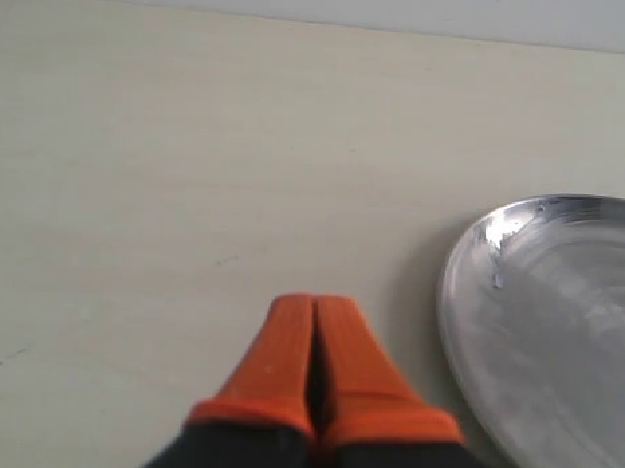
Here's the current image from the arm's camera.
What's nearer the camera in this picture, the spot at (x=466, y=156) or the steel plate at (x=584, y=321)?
steel plate at (x=584, y=321)
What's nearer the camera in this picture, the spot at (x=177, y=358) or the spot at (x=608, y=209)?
spot at (x=177, y=358)
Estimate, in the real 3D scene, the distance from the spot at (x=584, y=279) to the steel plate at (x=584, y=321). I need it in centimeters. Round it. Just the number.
3
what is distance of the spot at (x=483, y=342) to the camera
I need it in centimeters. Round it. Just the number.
34
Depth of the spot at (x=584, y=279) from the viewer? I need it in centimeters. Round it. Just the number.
39
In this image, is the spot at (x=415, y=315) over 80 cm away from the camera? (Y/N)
N
